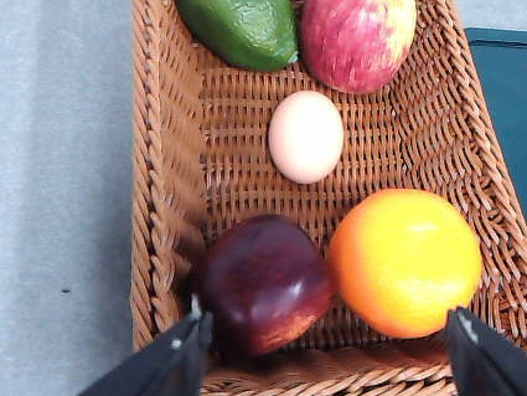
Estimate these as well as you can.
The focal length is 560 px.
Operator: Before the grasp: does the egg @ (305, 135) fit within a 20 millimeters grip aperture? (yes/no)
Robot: No
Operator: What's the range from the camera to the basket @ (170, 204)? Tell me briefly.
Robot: Approximately 268 millimeters.
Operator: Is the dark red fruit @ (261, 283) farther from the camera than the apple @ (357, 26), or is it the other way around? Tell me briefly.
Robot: I'd go with the apple.
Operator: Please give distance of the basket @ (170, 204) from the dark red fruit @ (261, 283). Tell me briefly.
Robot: ~63 millimeters
